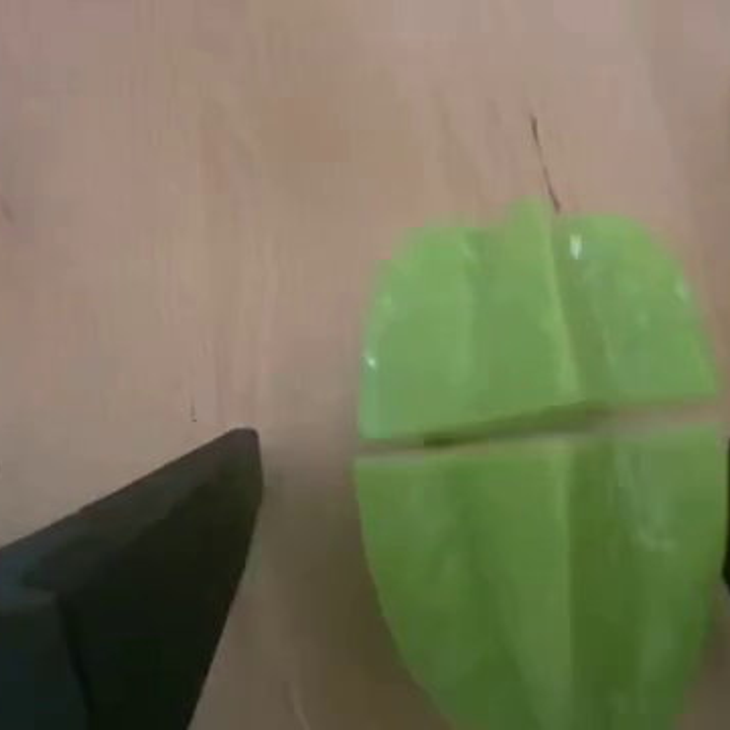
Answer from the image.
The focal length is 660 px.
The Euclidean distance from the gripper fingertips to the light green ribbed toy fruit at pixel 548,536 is 0.033 meters.
